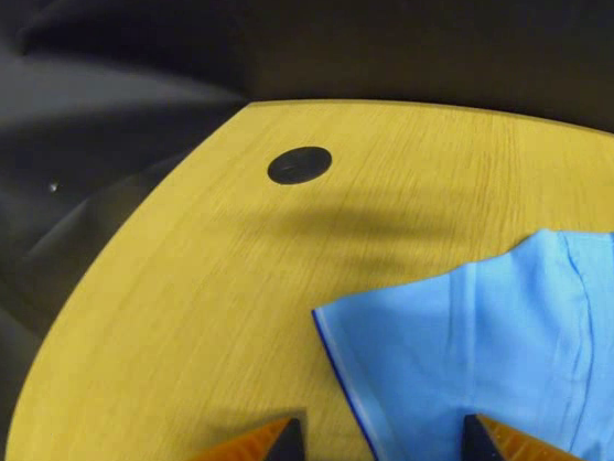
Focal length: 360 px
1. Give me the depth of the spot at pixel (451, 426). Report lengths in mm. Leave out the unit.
124
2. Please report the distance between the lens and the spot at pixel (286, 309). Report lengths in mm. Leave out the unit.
190
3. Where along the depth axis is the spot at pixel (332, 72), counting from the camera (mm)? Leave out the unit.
328
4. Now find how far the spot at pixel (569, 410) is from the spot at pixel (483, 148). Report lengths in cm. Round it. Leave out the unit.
24
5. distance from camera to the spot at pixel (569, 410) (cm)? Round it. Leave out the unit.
11
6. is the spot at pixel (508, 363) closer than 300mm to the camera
yes
